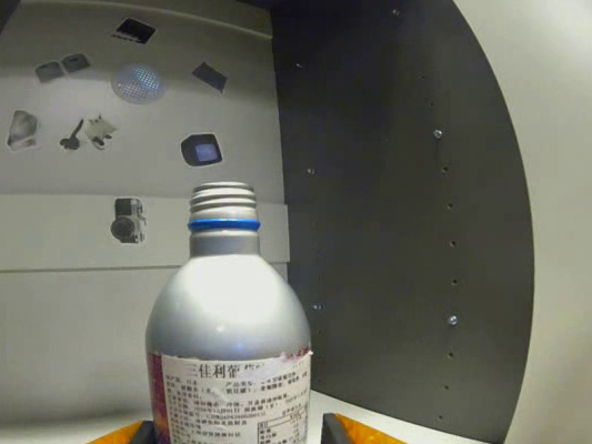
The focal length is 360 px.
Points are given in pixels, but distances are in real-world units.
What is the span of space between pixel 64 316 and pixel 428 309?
30.8 cm

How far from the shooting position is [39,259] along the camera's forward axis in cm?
24.3

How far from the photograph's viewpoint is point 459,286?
245 mm

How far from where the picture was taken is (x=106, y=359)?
0.869 feet

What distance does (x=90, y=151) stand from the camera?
293 millimetres

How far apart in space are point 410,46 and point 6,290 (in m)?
0.43

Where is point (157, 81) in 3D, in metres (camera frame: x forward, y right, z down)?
(0.351, -0.147, -0.185)

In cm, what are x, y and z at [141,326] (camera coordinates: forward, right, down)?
(29.1, -14.1, 10.9)

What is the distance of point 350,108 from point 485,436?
35.4cm

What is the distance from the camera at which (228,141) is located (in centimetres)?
39.1

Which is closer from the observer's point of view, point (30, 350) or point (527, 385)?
point (527, 385)

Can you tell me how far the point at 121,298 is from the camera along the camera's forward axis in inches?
11.19

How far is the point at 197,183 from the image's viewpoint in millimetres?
357

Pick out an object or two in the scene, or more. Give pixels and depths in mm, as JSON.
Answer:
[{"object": "white shelf", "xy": [16, 440], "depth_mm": 177}, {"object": "bottle", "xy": [228, 390], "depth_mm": 93}]

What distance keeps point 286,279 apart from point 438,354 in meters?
0.21

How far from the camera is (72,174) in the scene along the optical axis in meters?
0.28

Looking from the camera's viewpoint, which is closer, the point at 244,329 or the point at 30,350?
the point at 244,329

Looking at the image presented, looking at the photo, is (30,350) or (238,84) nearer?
(30,350)
